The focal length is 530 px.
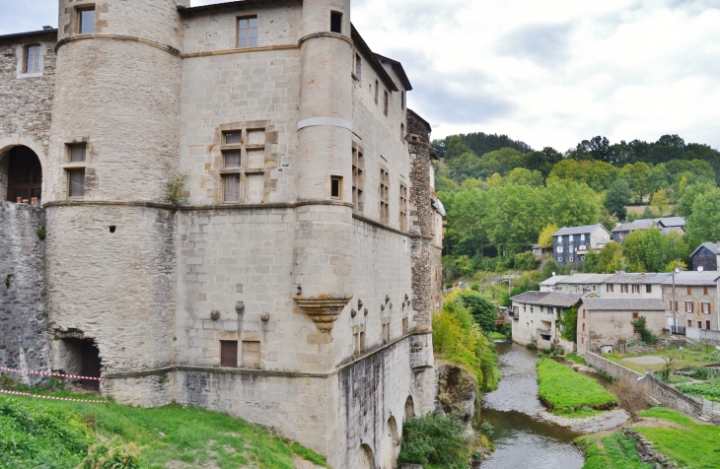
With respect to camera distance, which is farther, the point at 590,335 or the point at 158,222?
the point at 590,335

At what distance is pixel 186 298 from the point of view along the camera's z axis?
15.3 metres

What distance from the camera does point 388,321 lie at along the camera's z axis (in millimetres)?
20891

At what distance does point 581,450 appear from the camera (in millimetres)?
28703

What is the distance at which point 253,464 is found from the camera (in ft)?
40.3

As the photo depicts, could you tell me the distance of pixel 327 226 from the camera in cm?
1426

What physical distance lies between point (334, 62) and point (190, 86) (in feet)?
15.0

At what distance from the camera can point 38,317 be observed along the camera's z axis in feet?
47.9

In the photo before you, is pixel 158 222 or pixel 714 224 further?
pixel 714 224

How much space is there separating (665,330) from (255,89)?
4831 centimetres

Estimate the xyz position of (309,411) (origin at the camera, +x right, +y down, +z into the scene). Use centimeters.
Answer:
(-136, 474, 1416)

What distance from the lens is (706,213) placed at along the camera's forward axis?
231 feet

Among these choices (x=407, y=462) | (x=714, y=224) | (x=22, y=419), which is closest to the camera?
(x=22, y=419)

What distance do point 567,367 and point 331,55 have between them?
4038cm

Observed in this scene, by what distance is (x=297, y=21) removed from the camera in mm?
15180

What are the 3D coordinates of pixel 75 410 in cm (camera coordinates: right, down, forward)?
(-622, 385, 1156)

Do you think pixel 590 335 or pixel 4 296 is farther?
pixel 590 335

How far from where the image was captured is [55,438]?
32.4 feet

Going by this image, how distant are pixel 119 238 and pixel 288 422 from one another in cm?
680

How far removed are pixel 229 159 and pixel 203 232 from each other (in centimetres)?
228

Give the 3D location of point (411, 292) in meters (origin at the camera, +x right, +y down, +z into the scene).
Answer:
(2.51, 2.79, 25.61)

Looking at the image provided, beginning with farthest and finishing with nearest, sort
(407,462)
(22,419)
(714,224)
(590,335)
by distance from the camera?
(714,224), (590,335), (407,462), (22,419)

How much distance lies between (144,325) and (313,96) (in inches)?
308
